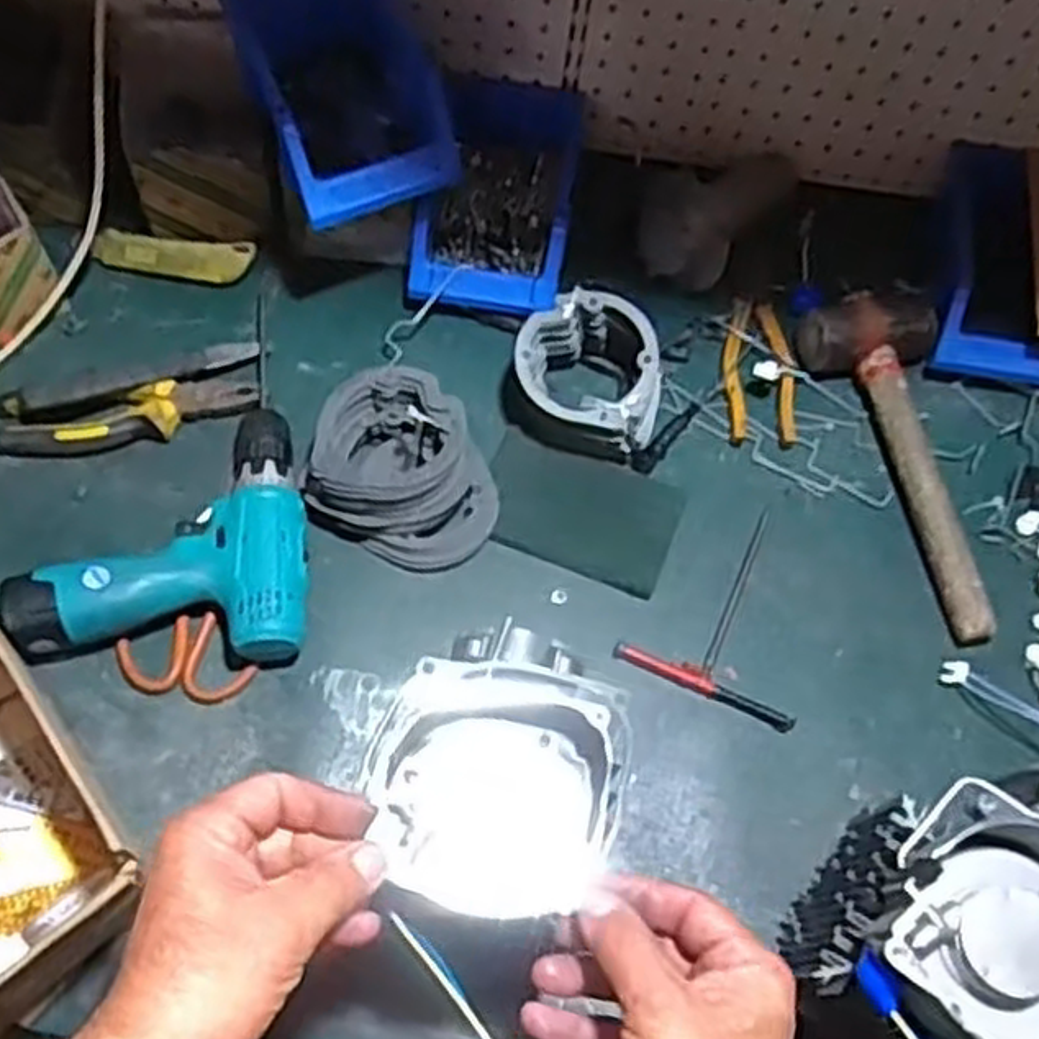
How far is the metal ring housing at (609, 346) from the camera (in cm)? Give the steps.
Edges: (618, 294), (618, 457)
Real size ≈ 12.0 cm
Size in pixels = 457 − 294 = 163 px
Focal length ≈ 1090 px
Depth = focal length × real size ÷ size in pixels = 1090 × 12.0 ÷ 163 = 80.2 cm
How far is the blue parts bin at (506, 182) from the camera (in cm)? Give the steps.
Edges: (513, 81), (477, 311)
Real size ≈ 18.2 cm
Size in pixels = √((513 − 477)² + (311 − 81)²) = 233 px
Depth = focal length × real size ÷ size in pixels = 1090 × 18.2 ÷ 233 = 85.1 cm
